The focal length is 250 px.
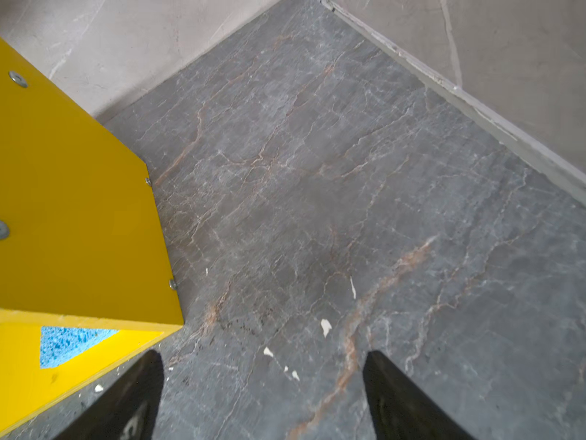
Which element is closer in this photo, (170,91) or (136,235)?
(136,235)

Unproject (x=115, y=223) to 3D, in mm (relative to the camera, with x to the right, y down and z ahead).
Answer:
(-144, 2, 185)

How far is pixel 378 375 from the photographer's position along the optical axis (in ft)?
0.283

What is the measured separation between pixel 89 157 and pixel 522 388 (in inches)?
13.23

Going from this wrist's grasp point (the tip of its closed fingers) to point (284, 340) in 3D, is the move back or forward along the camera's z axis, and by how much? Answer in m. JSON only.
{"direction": "forward", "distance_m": 0.093}

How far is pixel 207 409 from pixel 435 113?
0.972ft

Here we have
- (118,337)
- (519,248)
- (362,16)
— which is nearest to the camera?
(519,248)

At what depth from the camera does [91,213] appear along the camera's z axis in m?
0.164

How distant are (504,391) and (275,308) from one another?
0.474 ft

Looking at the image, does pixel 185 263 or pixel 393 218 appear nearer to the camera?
pixel 393 218

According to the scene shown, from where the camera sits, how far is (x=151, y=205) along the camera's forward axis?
254mm

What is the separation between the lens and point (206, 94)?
31.7 cm

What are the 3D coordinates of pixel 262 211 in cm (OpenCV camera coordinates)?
(-3.1, -0.8, 23.3)

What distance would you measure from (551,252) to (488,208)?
4.1 cm

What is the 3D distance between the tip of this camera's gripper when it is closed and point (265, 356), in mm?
103

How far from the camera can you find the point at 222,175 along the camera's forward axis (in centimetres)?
26.0

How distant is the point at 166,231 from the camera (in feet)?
0.814

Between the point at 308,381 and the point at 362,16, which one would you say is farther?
the point at 362,16

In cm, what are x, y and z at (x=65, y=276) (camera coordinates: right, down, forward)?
(-12.6, 2.9, 12.2)

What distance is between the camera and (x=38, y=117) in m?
0.158

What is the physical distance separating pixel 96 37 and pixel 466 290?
18.56 inches

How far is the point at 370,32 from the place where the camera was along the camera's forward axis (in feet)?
0.955

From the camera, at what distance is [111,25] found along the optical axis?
0.295 metres

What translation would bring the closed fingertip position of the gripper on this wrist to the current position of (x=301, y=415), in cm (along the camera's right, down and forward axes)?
(1.5, 7.3, 7.4)

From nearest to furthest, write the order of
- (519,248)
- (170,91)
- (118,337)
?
(519,248)
(118,337)
(170,91)

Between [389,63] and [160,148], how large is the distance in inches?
10.89

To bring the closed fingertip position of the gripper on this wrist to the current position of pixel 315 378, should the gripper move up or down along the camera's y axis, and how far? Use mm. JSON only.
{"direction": "down", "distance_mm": 53}
